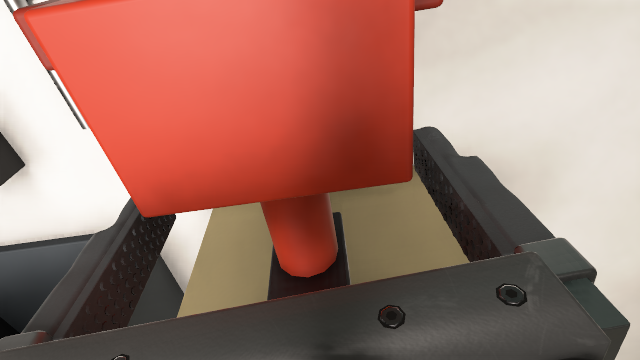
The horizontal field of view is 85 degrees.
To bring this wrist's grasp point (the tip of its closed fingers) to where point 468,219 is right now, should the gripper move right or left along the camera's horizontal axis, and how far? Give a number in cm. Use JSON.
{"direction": "right", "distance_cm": 5.7}

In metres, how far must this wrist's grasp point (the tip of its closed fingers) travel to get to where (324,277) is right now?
0.05

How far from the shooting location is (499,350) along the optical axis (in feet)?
0.17

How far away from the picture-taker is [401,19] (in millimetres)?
82

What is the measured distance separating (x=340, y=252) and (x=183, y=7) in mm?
132

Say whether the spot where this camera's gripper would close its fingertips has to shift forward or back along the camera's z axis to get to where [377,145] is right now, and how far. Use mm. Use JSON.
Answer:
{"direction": "back", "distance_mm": 53}

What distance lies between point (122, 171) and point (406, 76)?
8.6 centimetres

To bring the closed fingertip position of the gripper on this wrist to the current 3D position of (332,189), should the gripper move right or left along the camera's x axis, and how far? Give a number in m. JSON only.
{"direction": "right", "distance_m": 0.018}

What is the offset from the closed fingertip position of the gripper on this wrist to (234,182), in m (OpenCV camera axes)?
(-0.012, 0.003, -0.047)

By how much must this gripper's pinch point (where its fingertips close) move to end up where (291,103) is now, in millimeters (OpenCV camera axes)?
(6, -18, -61)

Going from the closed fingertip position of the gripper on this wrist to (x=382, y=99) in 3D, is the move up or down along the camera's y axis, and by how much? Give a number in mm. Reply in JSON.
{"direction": "up", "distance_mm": 20}

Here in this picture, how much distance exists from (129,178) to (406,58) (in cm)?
8.7

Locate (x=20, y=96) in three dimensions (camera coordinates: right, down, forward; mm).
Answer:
(-242, -68, 281)

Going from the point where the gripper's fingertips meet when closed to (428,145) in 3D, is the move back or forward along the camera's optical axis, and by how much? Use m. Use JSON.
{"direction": "back", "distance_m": 0.022}

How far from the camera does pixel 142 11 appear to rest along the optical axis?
0.258 feet

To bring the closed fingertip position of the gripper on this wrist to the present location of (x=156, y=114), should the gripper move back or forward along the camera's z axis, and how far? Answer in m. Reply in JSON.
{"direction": "back", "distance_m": 0.060}

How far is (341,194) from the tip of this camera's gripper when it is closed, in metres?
0.16

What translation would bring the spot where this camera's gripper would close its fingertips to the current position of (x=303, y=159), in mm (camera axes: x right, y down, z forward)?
(9, -4, -51)

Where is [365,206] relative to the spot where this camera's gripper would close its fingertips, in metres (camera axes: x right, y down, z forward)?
(0.053, 0.025, 0.141)

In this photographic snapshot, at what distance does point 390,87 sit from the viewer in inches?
3.59
